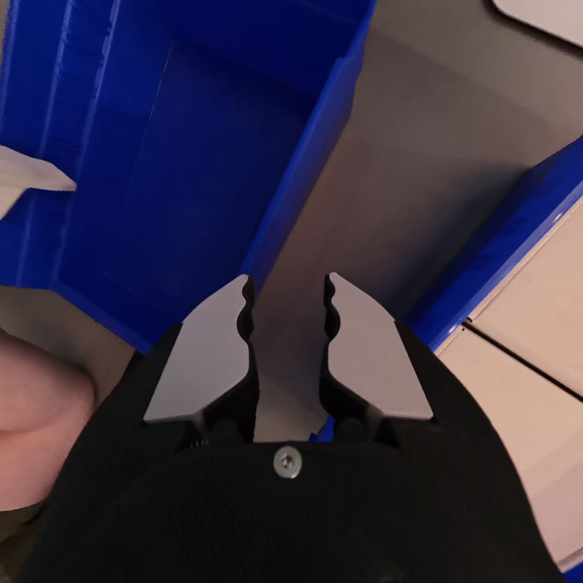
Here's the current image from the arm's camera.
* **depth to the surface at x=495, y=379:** 159 mm.
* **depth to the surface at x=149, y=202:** 264 mm.
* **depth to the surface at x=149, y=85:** 234 mm.
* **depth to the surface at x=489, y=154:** 186 mm.
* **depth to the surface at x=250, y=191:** 235 mm.
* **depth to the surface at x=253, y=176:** 232 mm.
